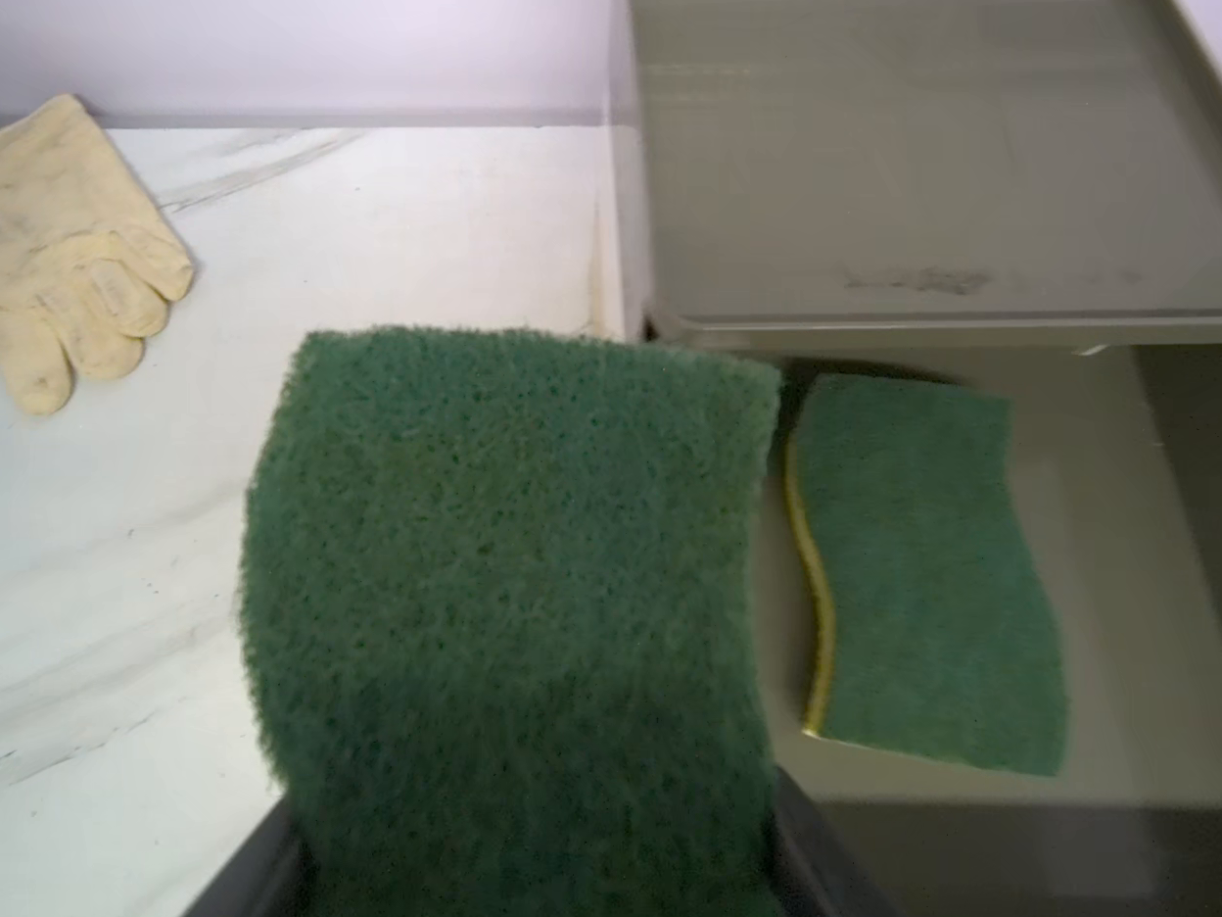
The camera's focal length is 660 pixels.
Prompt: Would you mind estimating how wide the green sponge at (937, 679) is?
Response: About 6.7 cm.

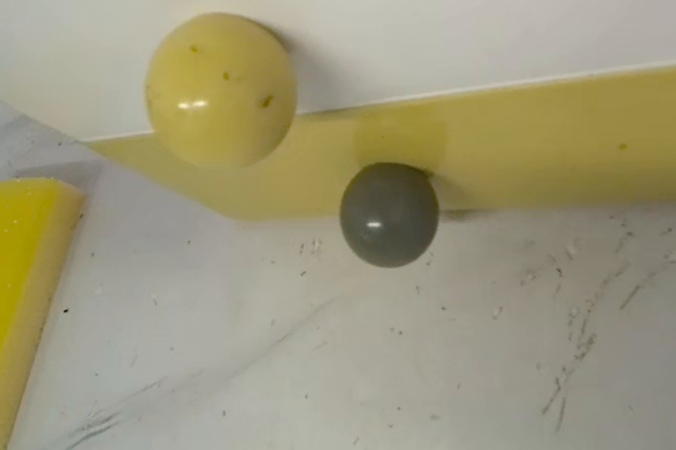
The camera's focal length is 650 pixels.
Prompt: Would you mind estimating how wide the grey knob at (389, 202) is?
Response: About 2.8 cm.

